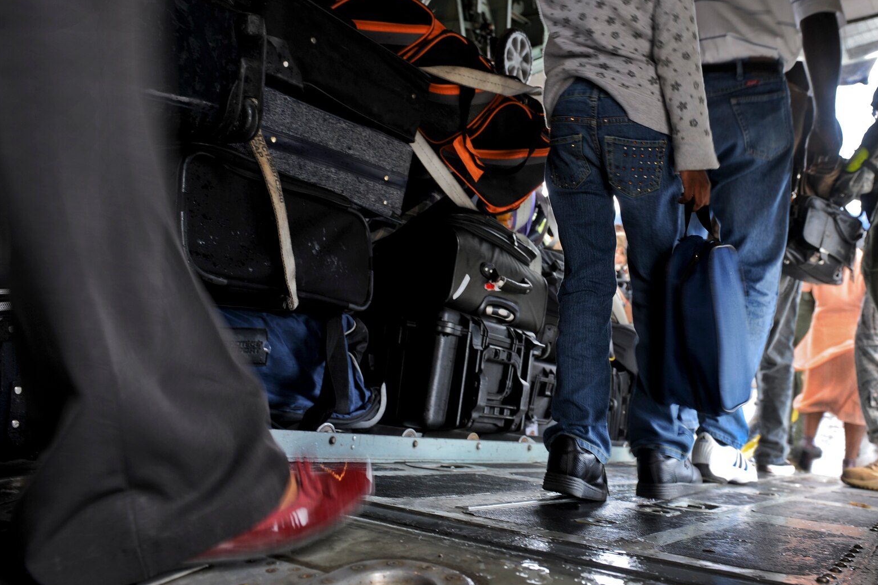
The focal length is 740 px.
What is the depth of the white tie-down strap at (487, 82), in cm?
238.5
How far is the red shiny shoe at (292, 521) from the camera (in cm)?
94.8
